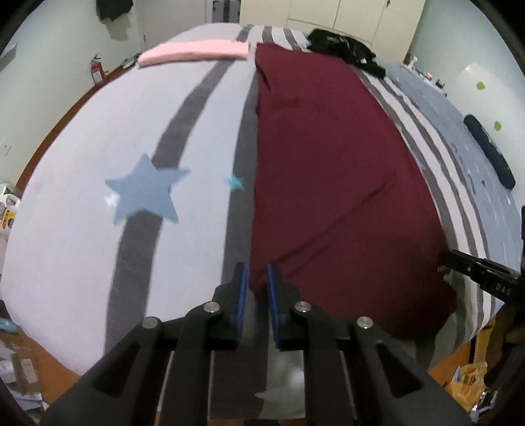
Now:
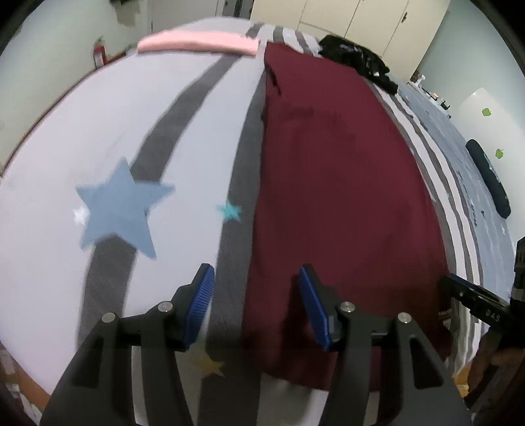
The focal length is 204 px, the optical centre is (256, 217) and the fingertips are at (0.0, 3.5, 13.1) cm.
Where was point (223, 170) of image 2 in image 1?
[227, 154]
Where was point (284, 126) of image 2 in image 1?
[276, 116]
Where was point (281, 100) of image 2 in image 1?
[271, 95]
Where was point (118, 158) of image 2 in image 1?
[140, 154]
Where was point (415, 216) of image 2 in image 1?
[400, 181]
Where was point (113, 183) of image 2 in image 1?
[137, 172]
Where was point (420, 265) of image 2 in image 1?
[409, 223]
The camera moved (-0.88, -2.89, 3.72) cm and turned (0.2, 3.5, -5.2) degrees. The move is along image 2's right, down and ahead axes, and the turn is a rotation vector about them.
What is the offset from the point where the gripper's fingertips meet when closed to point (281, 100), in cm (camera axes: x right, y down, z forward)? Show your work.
Match in image 1: (271, 95)
Lens distortion: too large to triangulate
Depth by eye: about 21.5 cm
Right of the camera: about 2.9 cm
Down from the camera: about -14.1 cm
Offset = (right, down, depth) - fingertips = (2.9, -14.1, 21.5) - (0.0, 3.5, 13.1) = (2.9, -17.6, 8.4) cm
Is that point where the fingertips would close? no
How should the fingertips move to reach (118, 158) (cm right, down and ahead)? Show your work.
Match in image 1: (140, 154)
Lens distortion: too large to triangulate
Depth by eye: about 15.4 cm
Right of the camera: about -13.0 cm
Down from the camera: about -5.6 cm
Offset = (right, down, depth) - fingertips = (-13.0, -5.6, 15.4) - (0.0, 3.5, 13.1) = (-13.0, -9.1, 2.3) cm
Is that point where the fingertips would close? no
